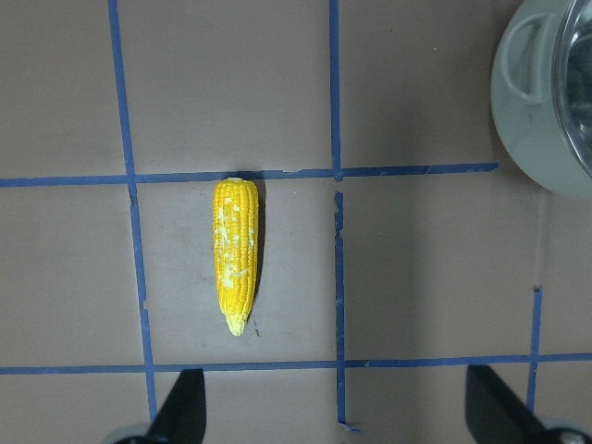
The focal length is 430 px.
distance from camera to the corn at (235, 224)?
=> 453 mm
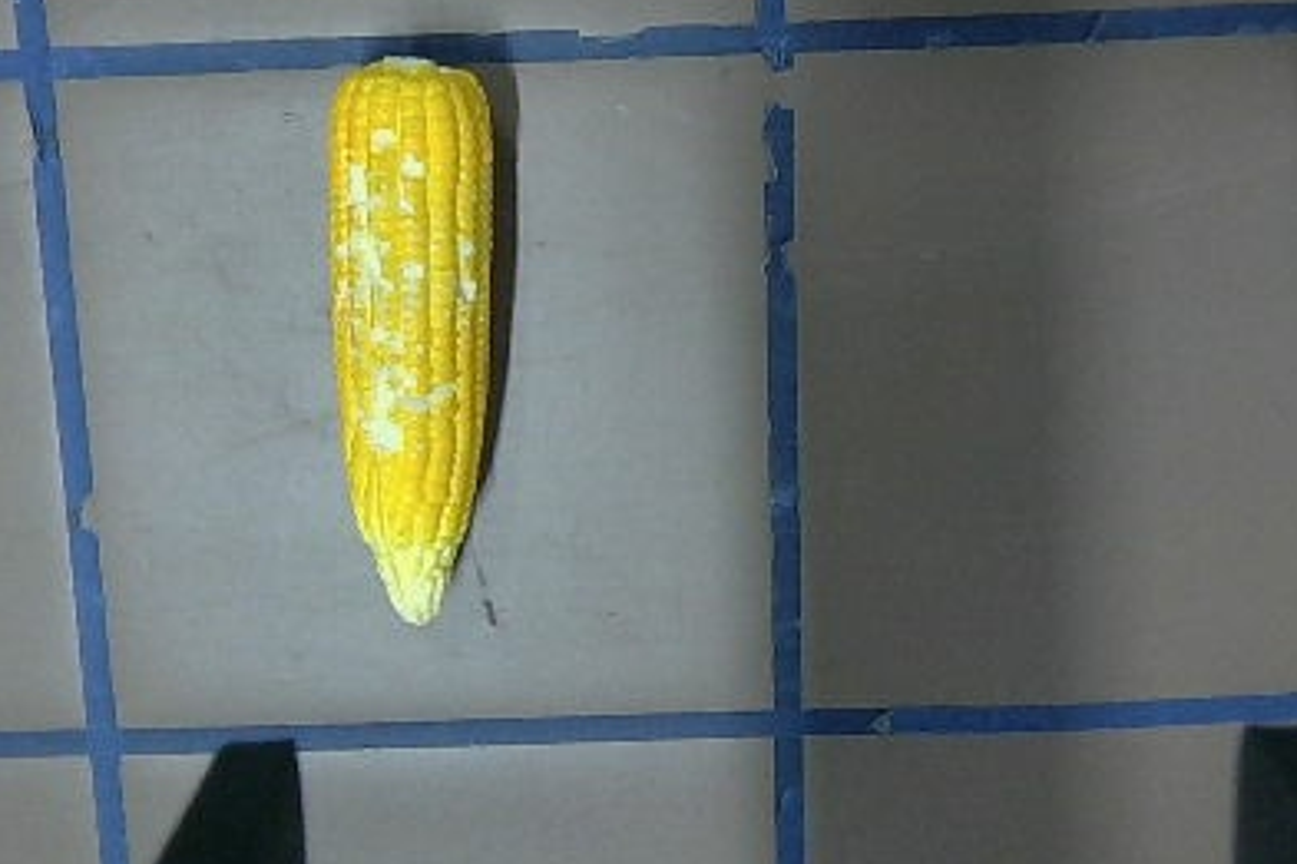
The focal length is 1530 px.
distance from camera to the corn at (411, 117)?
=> 451 mm
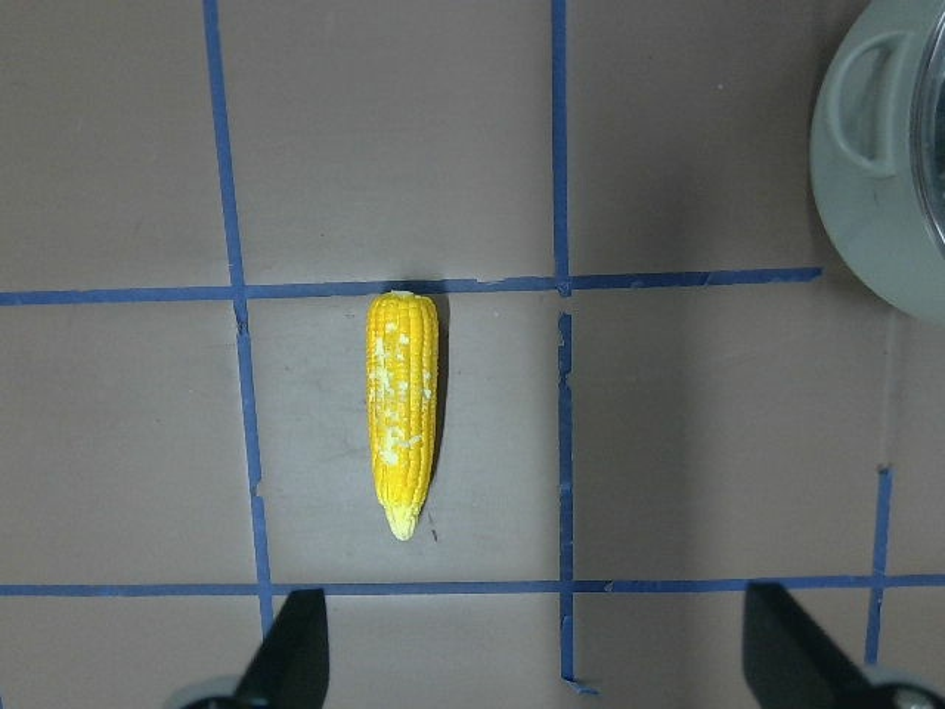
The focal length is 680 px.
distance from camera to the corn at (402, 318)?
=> 456 mm
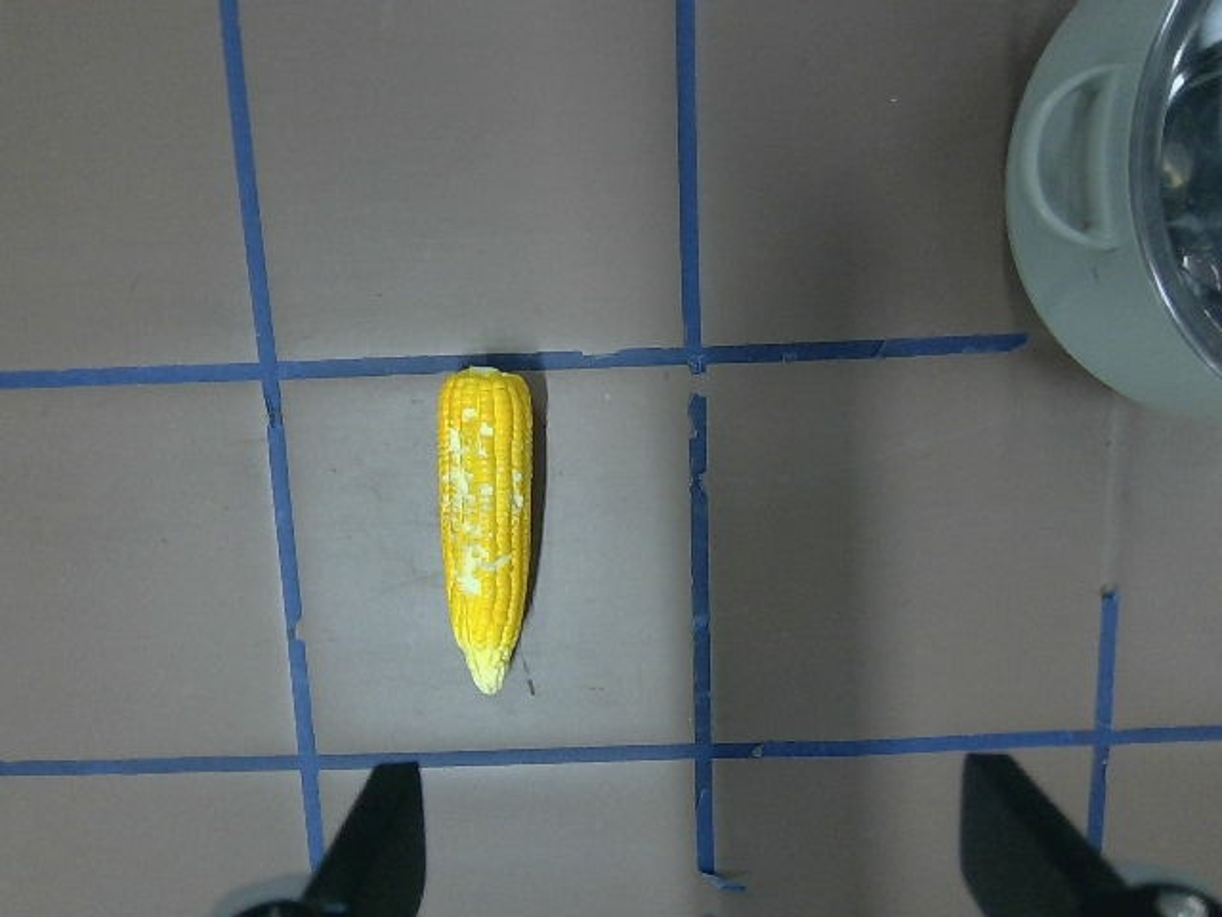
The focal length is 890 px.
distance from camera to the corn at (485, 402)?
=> 451 mm
